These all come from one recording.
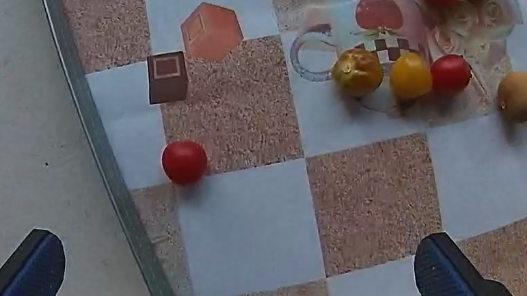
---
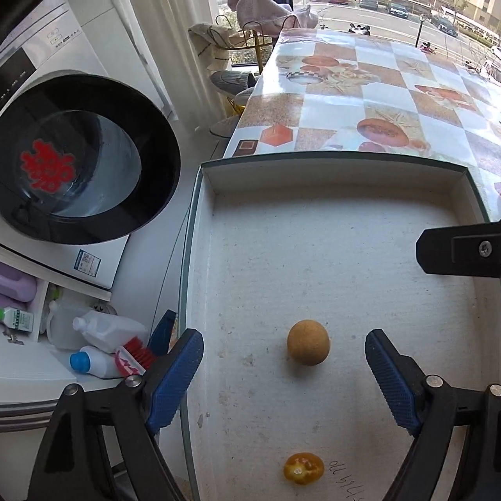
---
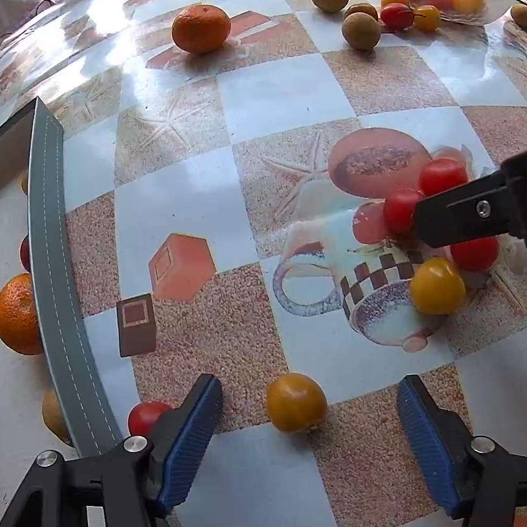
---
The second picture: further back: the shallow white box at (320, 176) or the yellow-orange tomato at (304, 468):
the shallow white box
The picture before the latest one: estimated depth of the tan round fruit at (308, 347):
4.8 in
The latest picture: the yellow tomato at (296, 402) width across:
0.8 in
